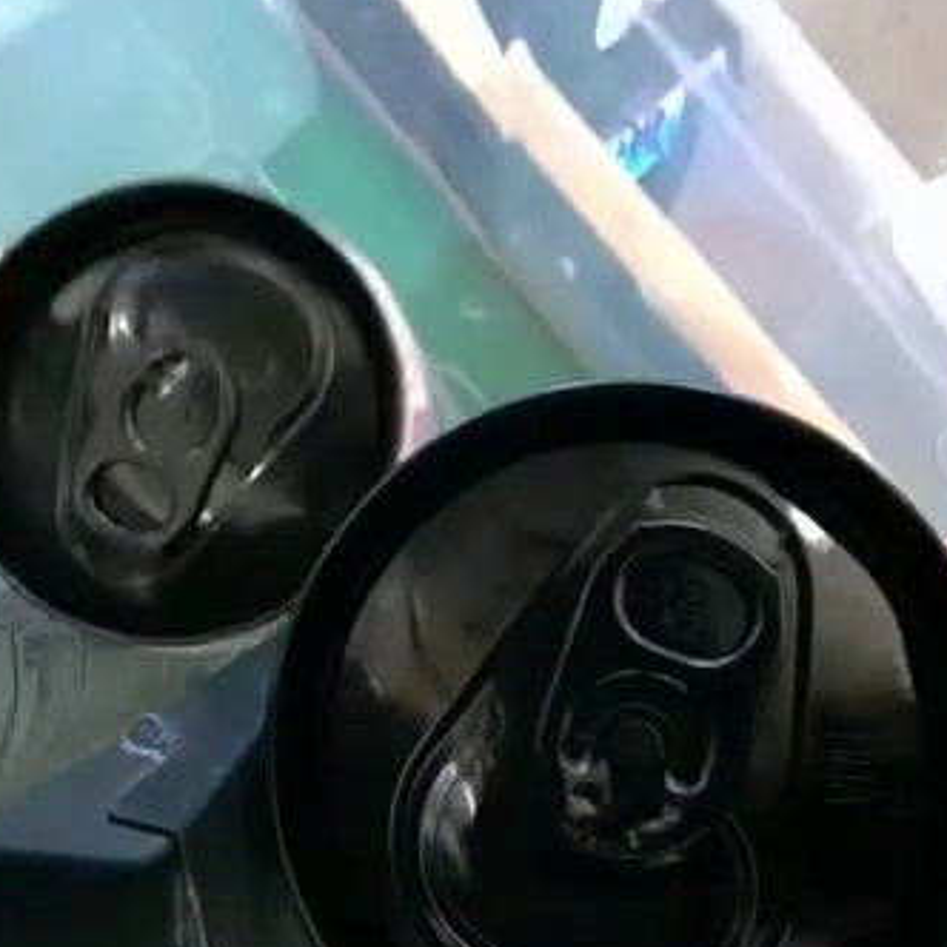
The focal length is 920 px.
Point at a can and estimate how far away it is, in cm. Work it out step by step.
Location: (189, 400)
Endpoints: (22, 588), (313, 226)
Apparent size = sqrt((313 - 22)^2 + (588 - 226)^2) = 464 px
True size ≈ 5.3 cm
Distance from the camera = focal length * true size / apparent size = 920 * 5.3 / 464 = 10.5 cm
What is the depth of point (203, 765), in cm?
6.6
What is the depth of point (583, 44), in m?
0.278
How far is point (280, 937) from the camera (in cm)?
7.4
